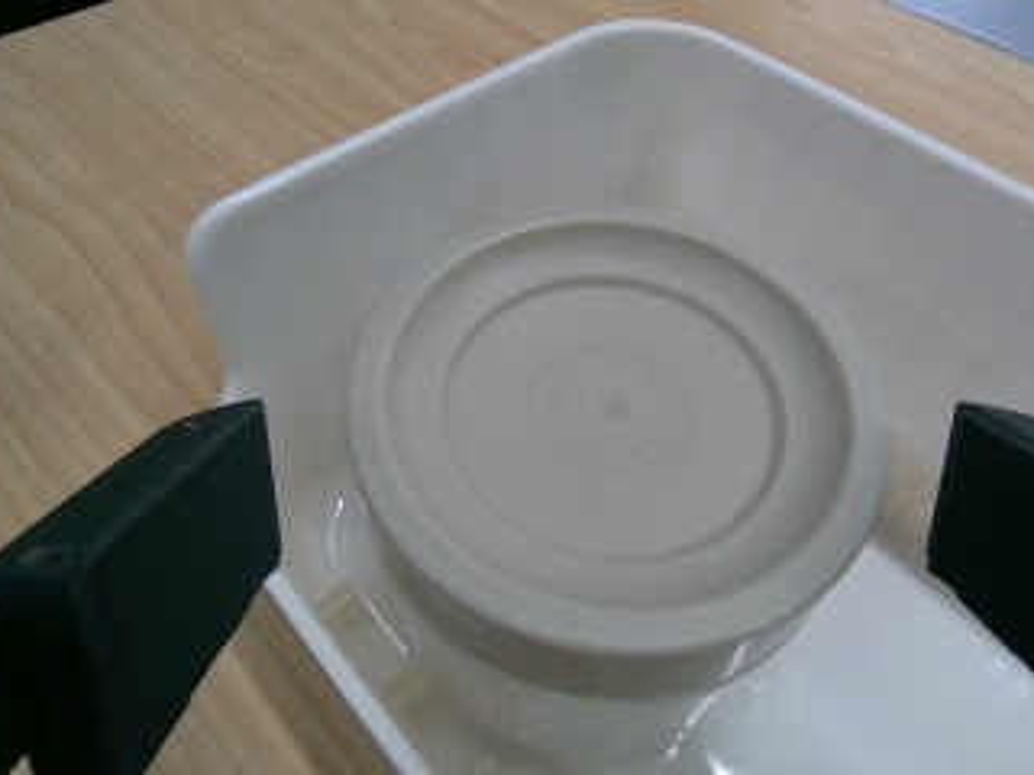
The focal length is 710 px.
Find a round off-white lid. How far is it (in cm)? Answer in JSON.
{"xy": [618, 440], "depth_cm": 10.3}
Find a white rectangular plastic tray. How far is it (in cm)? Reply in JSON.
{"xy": [1012, 311], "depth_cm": 14.1}
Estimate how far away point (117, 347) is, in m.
0.220
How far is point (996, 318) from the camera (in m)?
0.144
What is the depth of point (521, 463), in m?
0.099
